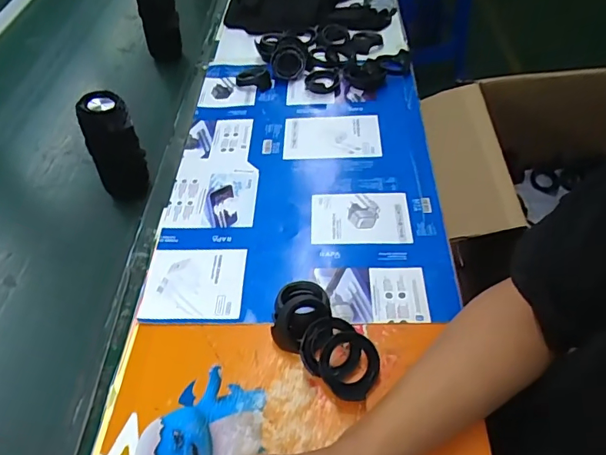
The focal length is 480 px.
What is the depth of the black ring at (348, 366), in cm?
48.7
